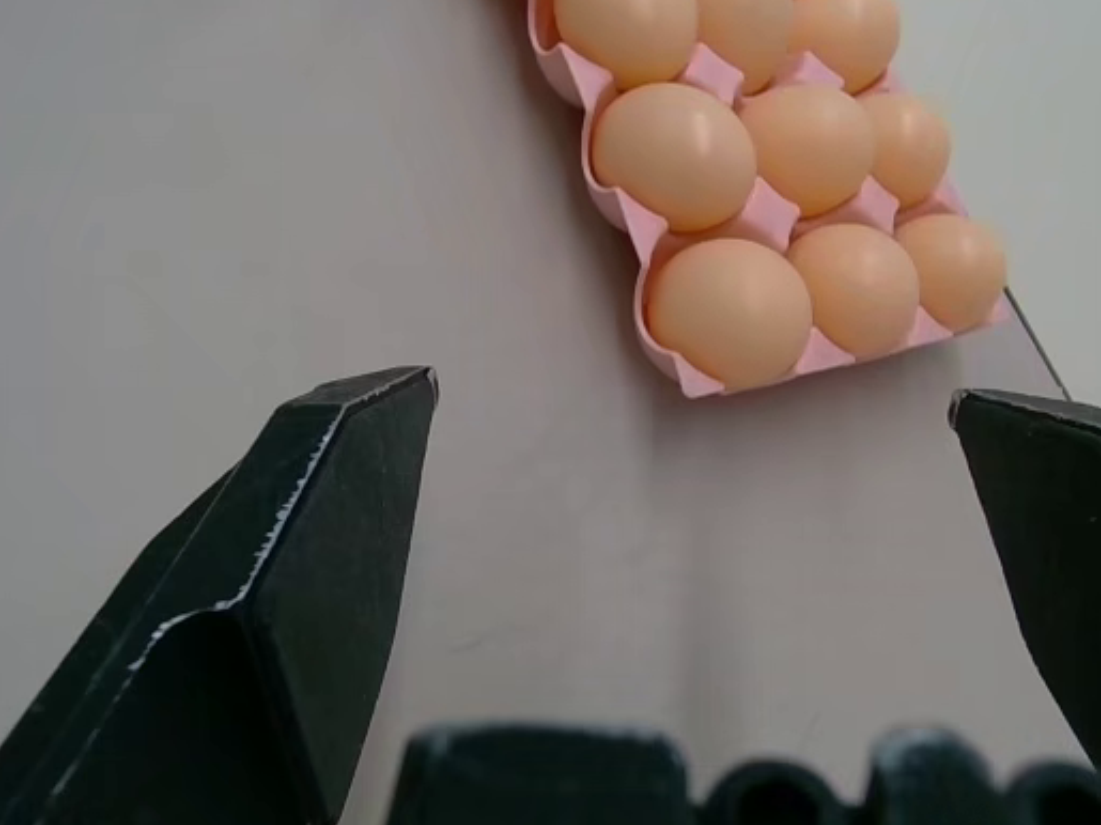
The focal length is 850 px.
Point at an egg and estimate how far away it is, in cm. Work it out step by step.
Position in the image: (730, 308)
Endpoints: (665, 265), (803, 352)
Size in the image = sqrt((803 - 665)^2 + (352 - 265)^2) = 163 px
Physical size ≈ 4.1 cm
Distance = focal length * physical size / size in the image = 850 * 4.1 / 163 = 21.4 cm
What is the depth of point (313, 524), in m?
0.07
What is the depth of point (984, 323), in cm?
26.6
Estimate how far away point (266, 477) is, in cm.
6.6
